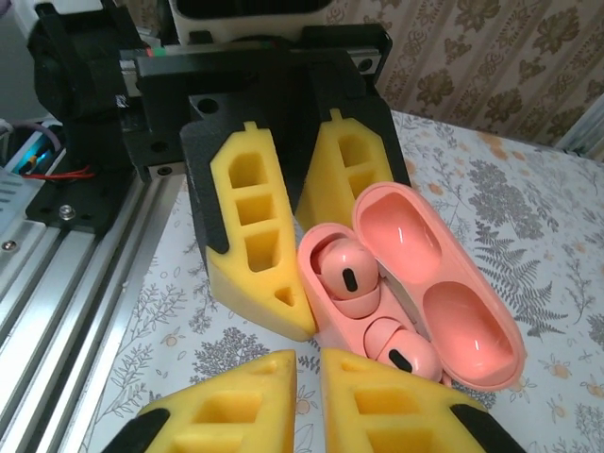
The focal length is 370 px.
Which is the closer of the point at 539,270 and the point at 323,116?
the point at 323,116

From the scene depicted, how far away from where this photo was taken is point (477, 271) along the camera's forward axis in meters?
0.092

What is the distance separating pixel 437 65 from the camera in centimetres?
63.3

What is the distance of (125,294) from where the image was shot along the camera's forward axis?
309mm

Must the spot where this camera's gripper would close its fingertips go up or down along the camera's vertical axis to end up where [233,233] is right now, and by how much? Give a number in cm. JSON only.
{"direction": "up", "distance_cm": 3.4}

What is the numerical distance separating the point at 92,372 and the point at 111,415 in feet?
0.118

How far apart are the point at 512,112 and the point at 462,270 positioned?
0.741 metres

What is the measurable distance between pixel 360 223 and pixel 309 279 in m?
0.022

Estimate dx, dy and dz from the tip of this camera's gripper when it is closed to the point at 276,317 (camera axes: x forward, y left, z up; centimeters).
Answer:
(1.0, 0.9, 1.0)

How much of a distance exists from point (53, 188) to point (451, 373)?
378 mm

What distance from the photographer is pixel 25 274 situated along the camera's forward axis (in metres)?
0.297

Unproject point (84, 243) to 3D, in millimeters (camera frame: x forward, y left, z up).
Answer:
(328, 198, -16)

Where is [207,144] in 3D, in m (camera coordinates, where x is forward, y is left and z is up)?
(0.103, 0.027, 0.023)

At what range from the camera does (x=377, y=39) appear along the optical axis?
5.44 inches

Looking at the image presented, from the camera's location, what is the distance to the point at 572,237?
0.499 metres

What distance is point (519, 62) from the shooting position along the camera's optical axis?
62.6cm

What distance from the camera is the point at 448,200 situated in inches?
19.23

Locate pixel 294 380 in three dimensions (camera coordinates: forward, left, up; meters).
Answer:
(0.082, 0.002, -0.034)

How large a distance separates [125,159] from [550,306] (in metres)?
0.482

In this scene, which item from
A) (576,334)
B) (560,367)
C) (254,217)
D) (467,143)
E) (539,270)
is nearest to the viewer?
(254,217)

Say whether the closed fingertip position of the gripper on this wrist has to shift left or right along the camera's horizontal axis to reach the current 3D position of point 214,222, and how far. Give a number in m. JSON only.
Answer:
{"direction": "left", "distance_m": 0.026}

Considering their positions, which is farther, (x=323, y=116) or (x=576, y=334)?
(x=576, y=334)

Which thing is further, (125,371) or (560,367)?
(560,367)

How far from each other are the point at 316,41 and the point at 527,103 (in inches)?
27.87

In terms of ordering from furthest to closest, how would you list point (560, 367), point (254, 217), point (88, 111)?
point (560, 367) → point (88, 111) → point (254, 217)

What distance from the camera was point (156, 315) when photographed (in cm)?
30.1

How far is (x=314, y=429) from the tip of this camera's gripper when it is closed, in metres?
0.214
